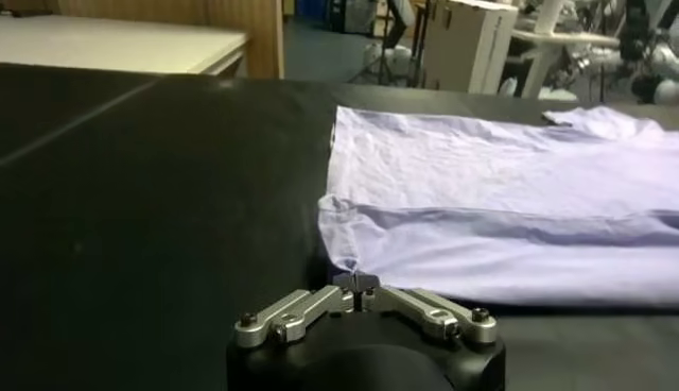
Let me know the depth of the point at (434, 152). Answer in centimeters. The point at (434, 152) appears at a camera distance of 39.8 cm.
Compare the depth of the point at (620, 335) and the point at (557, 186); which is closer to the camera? Depth-wise, of the point at (620, 335) and the point at (557, 186), the nearer is the point at (620, 335).
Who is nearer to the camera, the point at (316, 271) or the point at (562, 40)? The nearer to the camera, of the point at (316, 271) and the point at (562, 40), is the point at (316, 271).
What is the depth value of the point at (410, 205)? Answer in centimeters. From the lens, the point at (410, 205) is about 30.6 cm away.
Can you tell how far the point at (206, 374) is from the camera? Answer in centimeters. The depth of the point at (206, 374) is 18.0 cm.
